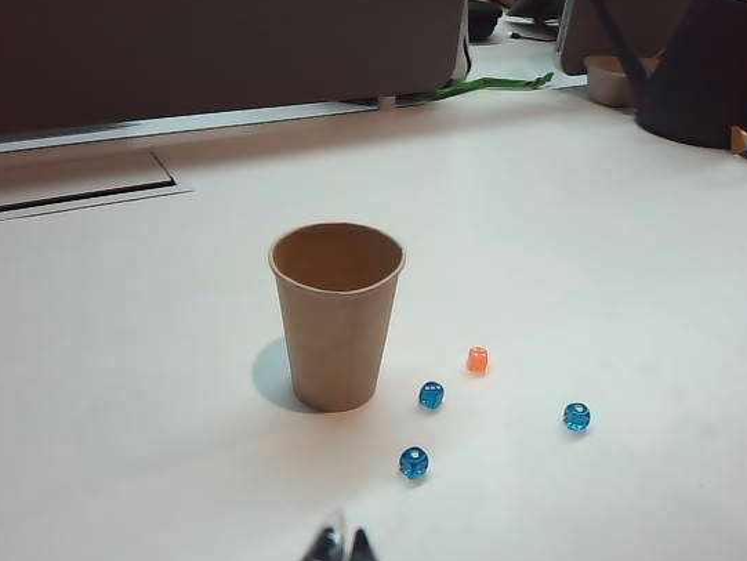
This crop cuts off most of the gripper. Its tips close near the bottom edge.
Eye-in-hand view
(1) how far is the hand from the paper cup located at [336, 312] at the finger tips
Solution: approximately 8.8 inches
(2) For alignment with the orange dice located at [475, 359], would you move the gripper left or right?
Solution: right
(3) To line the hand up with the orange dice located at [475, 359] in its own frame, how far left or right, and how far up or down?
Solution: 2.1 inches right, 6.0 inches down
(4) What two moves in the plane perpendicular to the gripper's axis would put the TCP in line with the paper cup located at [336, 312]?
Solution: 1.0 inches left, 3.1 inches down
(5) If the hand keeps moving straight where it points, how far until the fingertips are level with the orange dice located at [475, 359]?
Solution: approximately 10.9 inches
